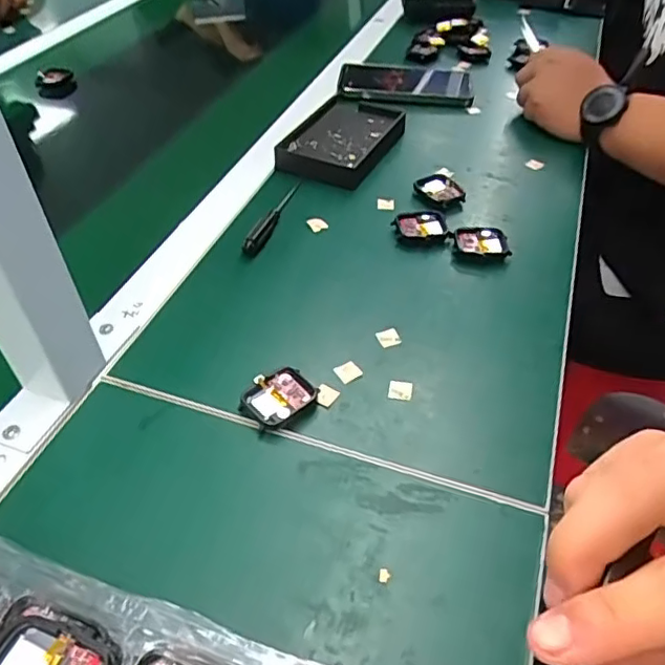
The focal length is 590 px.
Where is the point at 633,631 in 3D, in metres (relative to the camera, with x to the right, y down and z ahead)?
(0.081, 0.081, 0.159)

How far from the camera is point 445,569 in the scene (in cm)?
31.4

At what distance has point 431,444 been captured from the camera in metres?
0.37

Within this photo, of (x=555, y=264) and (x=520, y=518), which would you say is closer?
(x=520, y=518)

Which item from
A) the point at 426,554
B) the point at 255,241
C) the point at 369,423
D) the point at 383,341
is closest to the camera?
the point at 426,554

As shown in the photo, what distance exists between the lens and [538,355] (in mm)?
438

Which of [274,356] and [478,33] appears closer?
[274,356]

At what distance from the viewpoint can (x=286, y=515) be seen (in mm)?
338

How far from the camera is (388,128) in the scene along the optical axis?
25.12 inches

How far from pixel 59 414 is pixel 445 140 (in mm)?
493

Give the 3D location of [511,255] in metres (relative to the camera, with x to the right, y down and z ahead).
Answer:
(0.152, -0.065, 0.503)

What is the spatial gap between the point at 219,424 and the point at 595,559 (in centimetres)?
25.5

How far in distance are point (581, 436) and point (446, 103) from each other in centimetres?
87.8

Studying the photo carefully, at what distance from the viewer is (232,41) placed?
1.70 m

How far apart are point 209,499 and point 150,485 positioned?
0.125ft

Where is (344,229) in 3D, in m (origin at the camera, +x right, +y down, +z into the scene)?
(0.011, -0.092, 0.530)

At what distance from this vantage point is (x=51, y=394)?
15.31 inches

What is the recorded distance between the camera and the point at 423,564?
0.32m

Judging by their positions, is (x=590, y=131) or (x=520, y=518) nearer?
(x=520, y=518)

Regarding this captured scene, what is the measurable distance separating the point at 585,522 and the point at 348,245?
383 millimetres

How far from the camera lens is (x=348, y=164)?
22.76 inches

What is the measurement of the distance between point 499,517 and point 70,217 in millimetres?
1598

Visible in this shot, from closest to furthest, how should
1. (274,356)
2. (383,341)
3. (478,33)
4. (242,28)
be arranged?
(383,341)
(274,356)
(478,33)
(242,28)
